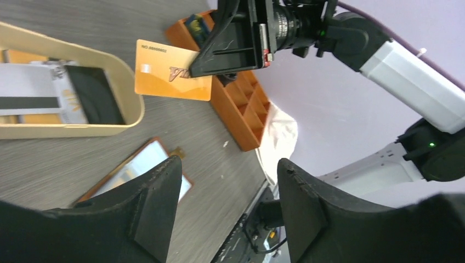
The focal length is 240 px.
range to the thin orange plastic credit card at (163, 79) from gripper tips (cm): 14.0
